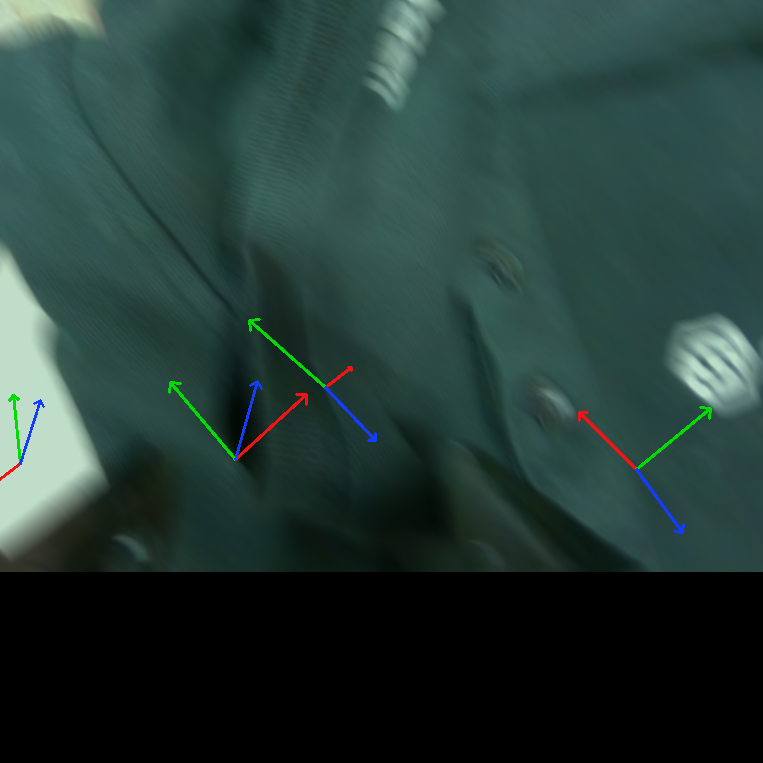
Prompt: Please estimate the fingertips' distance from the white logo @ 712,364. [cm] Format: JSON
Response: {"result_cm": 12.5}

